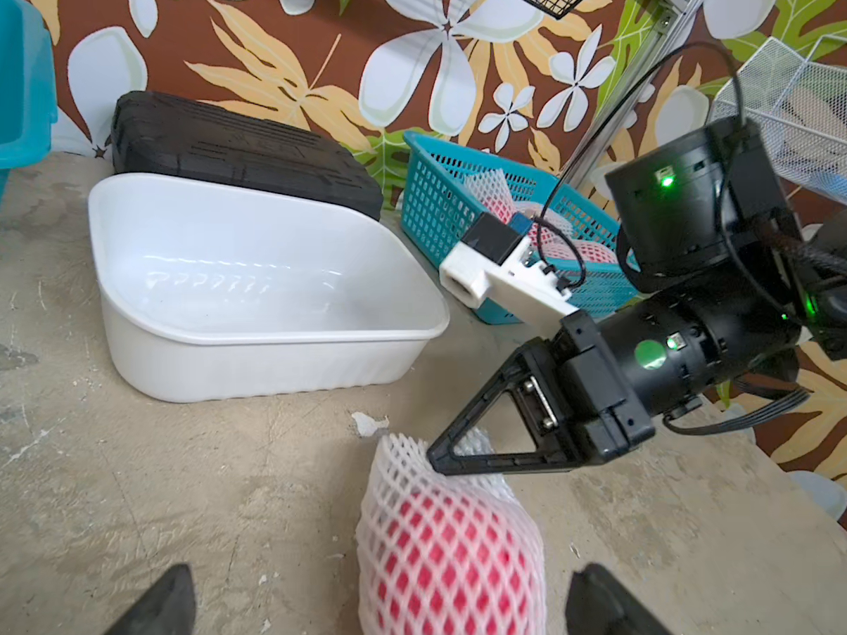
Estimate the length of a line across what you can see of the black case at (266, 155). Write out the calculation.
True size ≈ 24.1 cm
Edge pixels: (112, 127), (369, 175)
Size in pixels = √((369 − 112)² + (175 − 127)²) = 261 px
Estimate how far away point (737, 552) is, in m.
0.42
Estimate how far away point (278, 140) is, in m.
0.48
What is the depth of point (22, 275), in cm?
30.9
